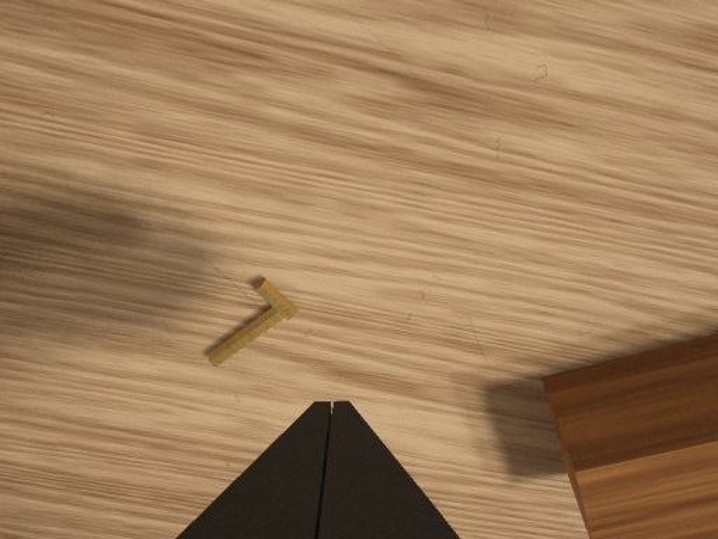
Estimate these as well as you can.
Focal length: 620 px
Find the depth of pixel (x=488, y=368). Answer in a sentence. That's 22.3 centimeters.
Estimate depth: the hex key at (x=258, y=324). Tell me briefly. Maybe 20.8 centimeters.
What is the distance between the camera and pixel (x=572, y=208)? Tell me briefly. 18.9 centimeters or so.
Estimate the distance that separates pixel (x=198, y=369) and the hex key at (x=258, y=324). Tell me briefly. Estimated: 3.5 centimeters.
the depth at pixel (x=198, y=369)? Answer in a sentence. It's 22.5 centimeters away.
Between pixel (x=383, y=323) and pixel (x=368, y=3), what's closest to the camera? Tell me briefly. Pixel (x=368, y=3), by the look of it.
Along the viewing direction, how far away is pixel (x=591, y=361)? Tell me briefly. Approximately 22.1 centimeters.
